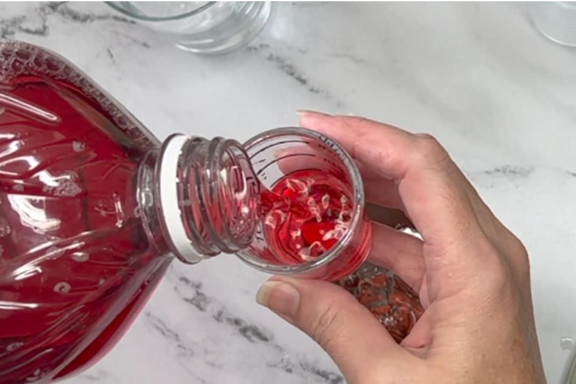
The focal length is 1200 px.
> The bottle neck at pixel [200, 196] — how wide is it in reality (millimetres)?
39 millimeters
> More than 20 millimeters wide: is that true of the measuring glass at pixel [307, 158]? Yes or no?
Yes
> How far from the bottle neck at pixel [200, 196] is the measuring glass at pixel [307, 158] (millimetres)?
80 millimeters
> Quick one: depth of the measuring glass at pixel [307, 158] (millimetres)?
427 millimeters
